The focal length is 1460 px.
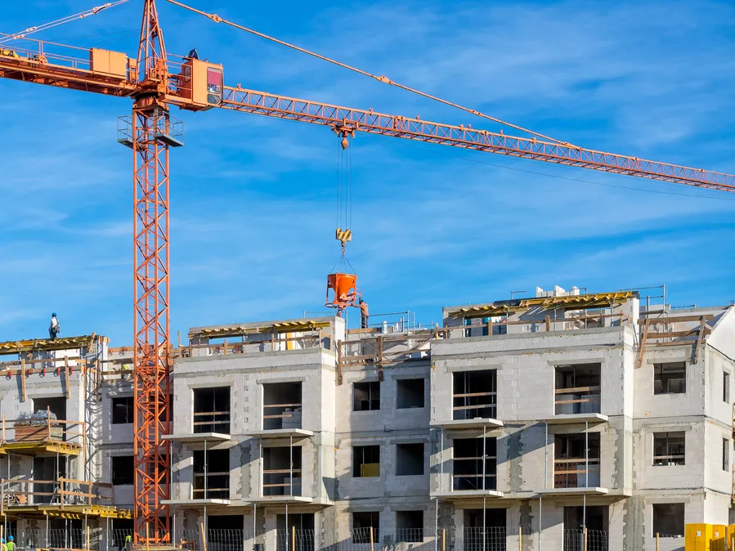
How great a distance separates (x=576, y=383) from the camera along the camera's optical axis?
239 feet

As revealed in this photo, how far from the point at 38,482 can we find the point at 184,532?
28.5 feet

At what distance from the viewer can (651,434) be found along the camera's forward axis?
228ft

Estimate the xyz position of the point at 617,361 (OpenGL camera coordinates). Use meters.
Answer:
(11.67, -4.03, -68.65)

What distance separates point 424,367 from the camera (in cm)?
7463

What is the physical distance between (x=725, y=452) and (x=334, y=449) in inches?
771

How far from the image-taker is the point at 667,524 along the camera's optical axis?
227 feet

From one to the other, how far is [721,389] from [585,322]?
7382 mm

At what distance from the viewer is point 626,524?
6835 centimetres

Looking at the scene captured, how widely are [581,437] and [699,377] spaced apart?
626 cm

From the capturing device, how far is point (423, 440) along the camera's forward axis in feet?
242

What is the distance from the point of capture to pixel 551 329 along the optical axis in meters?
74.5

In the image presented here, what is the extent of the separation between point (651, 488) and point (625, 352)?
21.0 ft

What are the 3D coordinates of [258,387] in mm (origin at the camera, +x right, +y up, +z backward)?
(-5663, -5814, -76045)

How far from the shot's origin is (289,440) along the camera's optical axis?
75.0 metres

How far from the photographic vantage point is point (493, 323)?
238ft

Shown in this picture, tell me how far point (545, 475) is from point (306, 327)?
16.6 metres

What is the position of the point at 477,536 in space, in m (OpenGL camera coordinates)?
(5.32, -12.60, -70.76)
